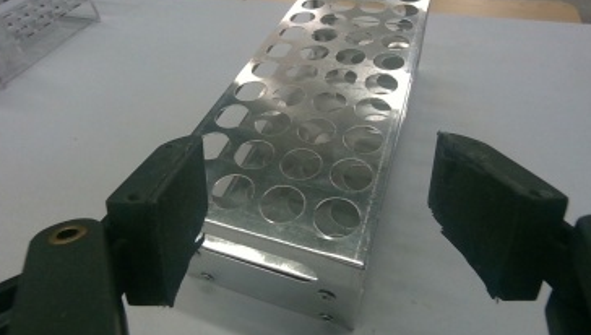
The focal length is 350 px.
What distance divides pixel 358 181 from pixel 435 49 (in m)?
0.259

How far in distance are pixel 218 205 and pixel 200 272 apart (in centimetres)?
6.6

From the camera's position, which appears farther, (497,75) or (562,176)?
(497,75)

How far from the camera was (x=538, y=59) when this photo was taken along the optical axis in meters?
0.328

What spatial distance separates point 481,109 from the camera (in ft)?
0.948

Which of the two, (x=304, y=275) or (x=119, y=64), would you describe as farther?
(x=119, y=64)

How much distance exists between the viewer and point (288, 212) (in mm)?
147

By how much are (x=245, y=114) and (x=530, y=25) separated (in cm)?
34.4

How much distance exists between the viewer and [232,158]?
168mm

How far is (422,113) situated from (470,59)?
0.316 feet

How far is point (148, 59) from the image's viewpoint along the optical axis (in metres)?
0.379

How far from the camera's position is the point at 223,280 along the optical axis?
0.194m

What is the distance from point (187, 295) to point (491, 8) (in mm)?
463

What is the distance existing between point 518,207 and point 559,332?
2.4 centimetres

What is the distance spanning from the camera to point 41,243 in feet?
0.211

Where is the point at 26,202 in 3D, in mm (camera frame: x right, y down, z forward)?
(-198, 26, 257)

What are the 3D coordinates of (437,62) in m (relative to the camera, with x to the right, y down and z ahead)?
(0.136, -0.100, 0.336)

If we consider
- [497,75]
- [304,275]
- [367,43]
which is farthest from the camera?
[497,75]

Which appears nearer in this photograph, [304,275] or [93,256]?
[93,256]

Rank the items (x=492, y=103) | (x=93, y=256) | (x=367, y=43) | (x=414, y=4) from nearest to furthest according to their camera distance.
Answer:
1. (x=93, y=256)
2. (x=367, y=43)
3. (x=414, y=4)
4. (x=492, y=103)

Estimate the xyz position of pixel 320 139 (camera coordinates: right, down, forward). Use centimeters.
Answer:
(1.2, -1.4, 17.2)

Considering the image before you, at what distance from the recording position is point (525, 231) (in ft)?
0.232

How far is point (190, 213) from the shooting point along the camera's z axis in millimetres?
87
